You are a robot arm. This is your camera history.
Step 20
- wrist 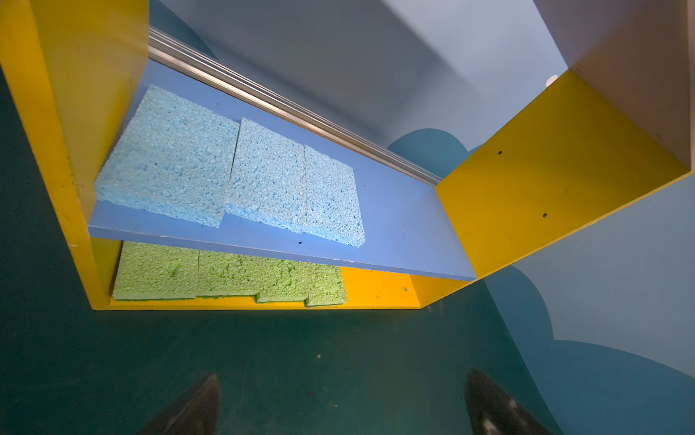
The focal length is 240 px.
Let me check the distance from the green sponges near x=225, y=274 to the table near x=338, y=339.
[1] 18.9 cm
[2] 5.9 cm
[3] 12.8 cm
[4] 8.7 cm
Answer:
[1]
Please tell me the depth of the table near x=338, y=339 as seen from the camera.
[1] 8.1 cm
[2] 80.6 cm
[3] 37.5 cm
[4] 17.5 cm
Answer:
[3]
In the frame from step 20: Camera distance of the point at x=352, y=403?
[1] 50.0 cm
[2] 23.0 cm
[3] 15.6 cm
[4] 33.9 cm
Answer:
[4]
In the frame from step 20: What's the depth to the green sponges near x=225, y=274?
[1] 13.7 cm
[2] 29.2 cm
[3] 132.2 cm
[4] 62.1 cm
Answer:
[2]
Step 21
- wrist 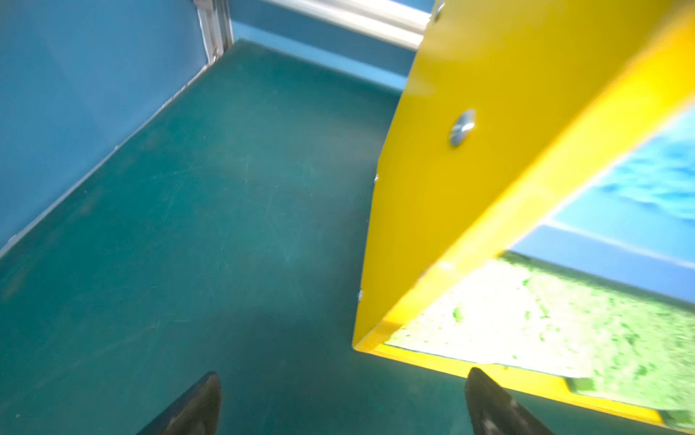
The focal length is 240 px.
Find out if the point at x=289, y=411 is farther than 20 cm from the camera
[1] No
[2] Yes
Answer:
[1]
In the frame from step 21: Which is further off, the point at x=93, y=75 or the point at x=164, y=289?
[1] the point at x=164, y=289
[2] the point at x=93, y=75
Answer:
[2]
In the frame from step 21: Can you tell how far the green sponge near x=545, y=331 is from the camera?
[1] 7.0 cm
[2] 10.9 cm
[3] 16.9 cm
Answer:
[3]
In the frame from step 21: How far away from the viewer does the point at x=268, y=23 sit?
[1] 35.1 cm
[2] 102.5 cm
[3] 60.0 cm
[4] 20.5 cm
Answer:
[1]
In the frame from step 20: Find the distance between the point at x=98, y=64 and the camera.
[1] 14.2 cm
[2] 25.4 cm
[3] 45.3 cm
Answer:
[1]
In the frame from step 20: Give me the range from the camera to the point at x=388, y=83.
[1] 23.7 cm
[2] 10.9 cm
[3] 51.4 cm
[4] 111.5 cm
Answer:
[3]
